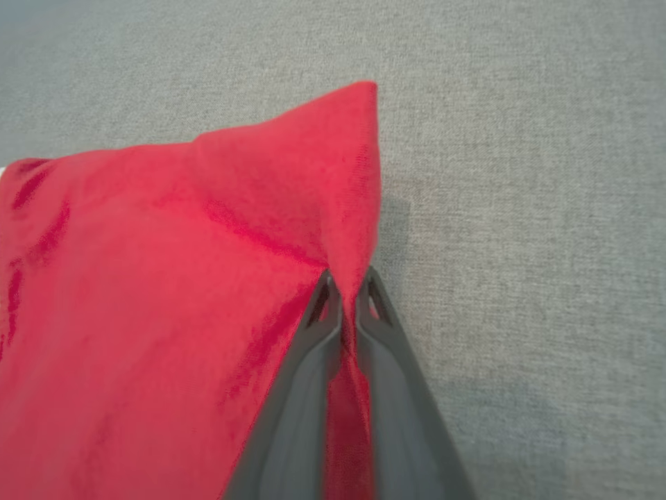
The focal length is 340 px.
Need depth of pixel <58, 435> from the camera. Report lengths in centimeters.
About 13.7 centimeters.
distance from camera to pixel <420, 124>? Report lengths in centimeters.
About 15.0 centimeters.
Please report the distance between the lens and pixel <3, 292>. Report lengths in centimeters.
About 17.5 centimeters.
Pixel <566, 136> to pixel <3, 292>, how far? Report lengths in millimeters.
About 279 millimeters.
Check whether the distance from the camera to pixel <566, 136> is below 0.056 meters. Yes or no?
No.
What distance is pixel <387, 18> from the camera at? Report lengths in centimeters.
About 17.9 centimeters.
